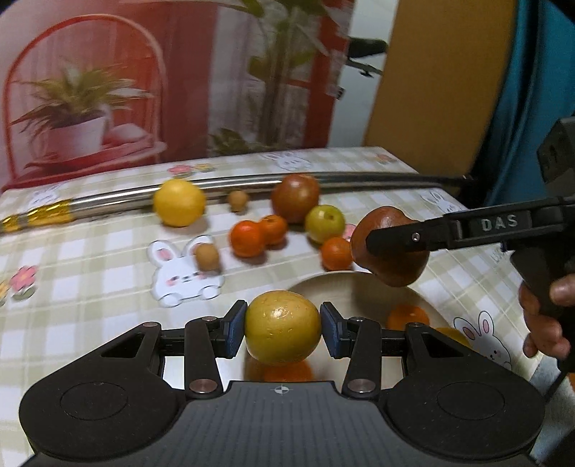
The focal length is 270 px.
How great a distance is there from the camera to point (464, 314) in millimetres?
250

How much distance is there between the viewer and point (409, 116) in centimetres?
57.5

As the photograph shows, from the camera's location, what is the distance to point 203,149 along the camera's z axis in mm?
644

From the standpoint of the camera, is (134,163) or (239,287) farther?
(134,163)

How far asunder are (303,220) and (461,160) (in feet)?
1.787

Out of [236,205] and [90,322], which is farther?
[236,205]

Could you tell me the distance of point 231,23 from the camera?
1.472ft

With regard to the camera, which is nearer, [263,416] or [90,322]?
[263,416]

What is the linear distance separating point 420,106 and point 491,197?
0.305 m

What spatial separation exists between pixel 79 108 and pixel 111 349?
23.70 inches

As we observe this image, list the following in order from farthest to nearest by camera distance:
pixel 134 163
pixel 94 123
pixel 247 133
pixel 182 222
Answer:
1. pixel 247 133
2. pixel 134 163
3. pixel 94 123
4. pixel 182 222

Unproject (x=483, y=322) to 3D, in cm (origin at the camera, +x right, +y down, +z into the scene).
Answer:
(24.0, 9.6, 24.2)

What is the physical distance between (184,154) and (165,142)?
2.51 inches

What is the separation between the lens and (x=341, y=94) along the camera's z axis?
0.929m

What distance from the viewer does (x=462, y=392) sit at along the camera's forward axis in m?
0.046

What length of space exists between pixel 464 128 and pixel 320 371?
2.189 feet

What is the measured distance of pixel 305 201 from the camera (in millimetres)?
308

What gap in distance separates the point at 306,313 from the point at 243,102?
2.042ft

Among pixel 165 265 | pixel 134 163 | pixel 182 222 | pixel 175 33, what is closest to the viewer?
pixel 165 265

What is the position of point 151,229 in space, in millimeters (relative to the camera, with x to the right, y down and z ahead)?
(-153, -14, 289)

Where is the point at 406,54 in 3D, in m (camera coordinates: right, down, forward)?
(0.310, -0.465, 0.487)

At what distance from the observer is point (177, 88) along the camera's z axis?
0.504 metres

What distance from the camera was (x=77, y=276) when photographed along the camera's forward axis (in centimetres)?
21.7
